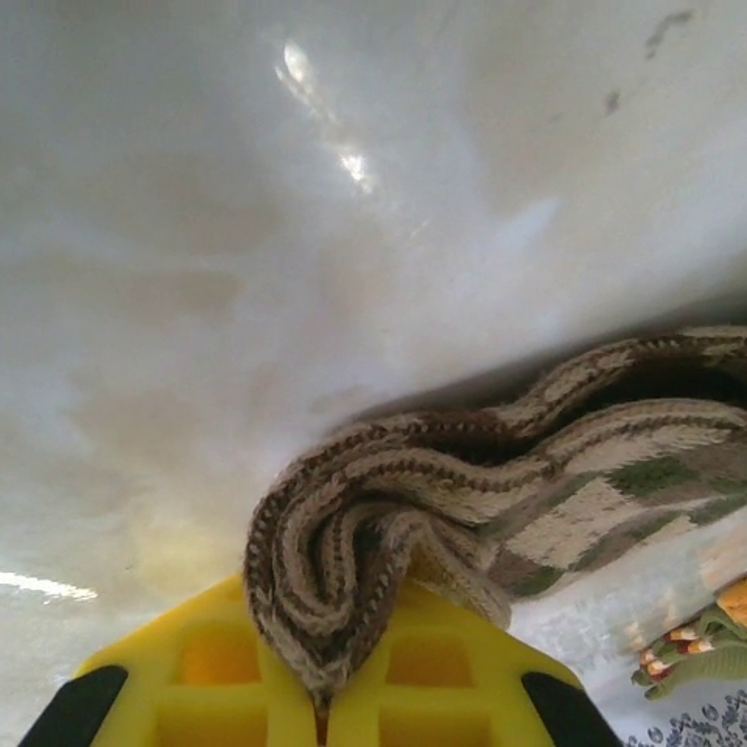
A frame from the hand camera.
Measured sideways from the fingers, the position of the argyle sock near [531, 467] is 27 mm to the right.
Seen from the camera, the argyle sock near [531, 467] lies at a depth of 81 mm.
